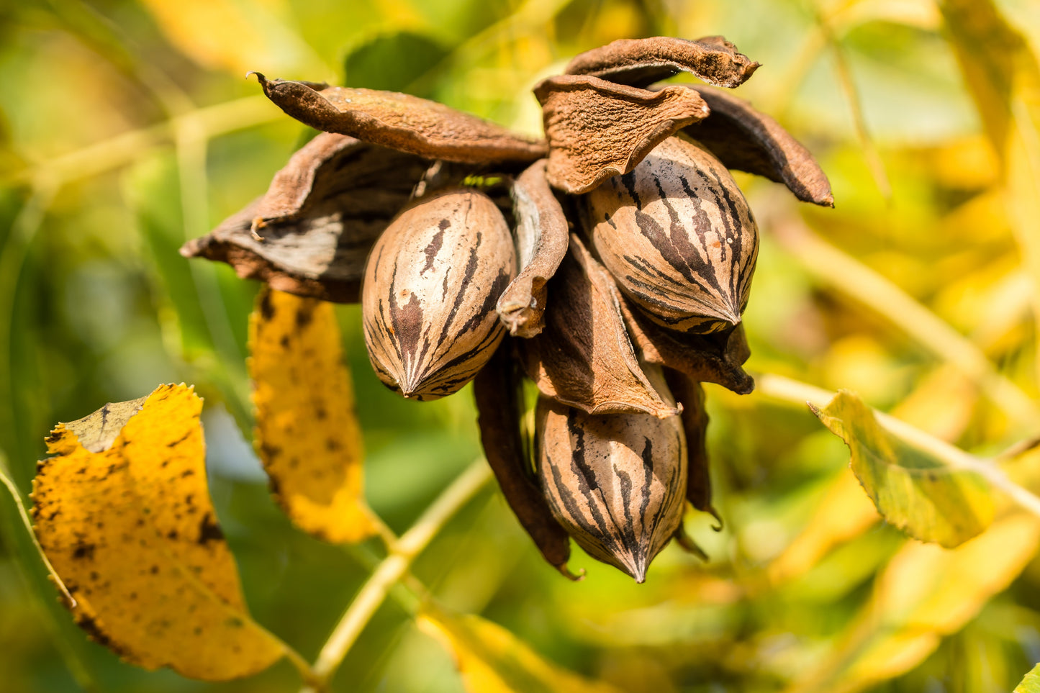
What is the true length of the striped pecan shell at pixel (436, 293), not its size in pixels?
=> 34mm.
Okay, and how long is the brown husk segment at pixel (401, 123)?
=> 47mm.
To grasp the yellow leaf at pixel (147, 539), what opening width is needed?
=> 30mm.
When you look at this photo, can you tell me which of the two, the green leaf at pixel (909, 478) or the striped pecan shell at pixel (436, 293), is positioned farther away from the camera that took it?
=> The green leaf.
